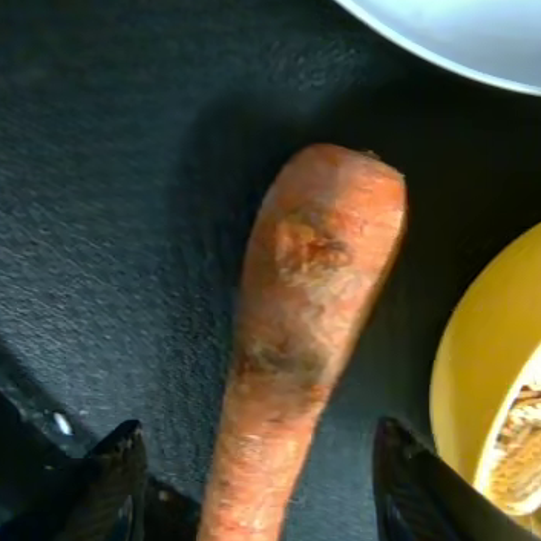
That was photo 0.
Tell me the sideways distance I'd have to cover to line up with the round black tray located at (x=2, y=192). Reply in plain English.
Lining my fingers up with the round black tray located at (x=2, y=192) takes a sideways move of 2.3 inches to the left.

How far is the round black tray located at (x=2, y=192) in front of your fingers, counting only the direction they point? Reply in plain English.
The approach depth from the fingertips to the round black tray located at (x=2, y=192) is about 1.5 inches.

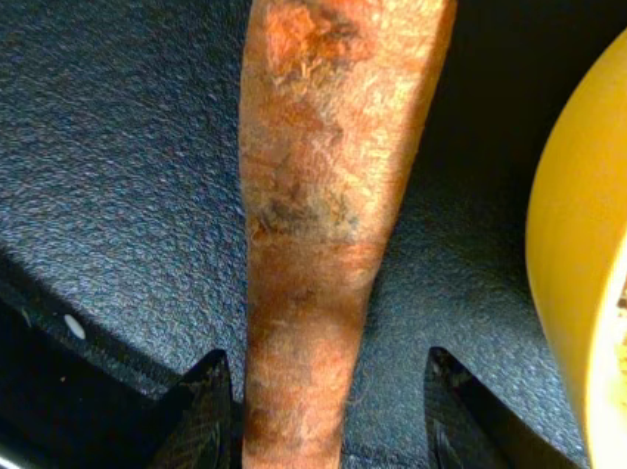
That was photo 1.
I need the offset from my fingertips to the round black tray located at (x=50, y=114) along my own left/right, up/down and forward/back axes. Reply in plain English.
Seen from the gripper's frame, the fingertips reach the round black tray located at (x=50, y=114) by moving 2.1 inches to the left, 1.9 inches up and 0.8 inches forward.

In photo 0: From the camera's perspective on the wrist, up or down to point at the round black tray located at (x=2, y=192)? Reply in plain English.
In the wrist camera image, pointing straight at the round black tray located at (x=2, y=192) requires the gripper to move up.

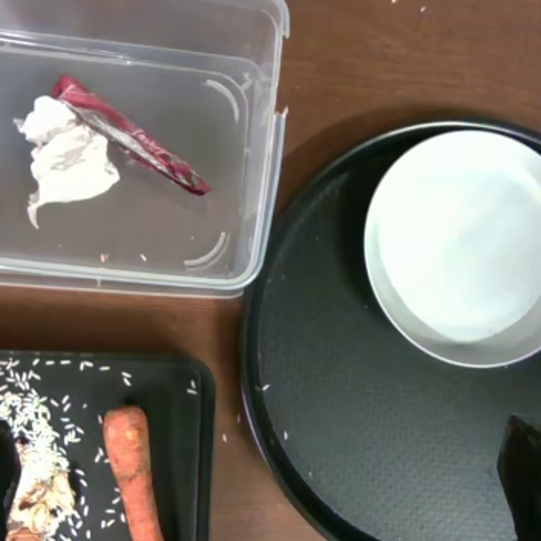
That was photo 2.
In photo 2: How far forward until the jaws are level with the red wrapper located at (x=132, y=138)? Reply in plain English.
Along where the gripper points, the separation between its tips and the red wrapper located at (x=132, y=138) is 11.0 inches.

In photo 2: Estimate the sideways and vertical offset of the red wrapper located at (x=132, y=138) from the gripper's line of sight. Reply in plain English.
In the plane at right angles to the fingers, the tool must move to align with the red wrapper located at (x=132, y=138) by 3.6 inches to the left and 0.1 inches up.

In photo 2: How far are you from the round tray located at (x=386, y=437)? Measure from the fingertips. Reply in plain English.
Distance from the fingertips to the round tray located at (x=386, y=437): 12.7 inches.

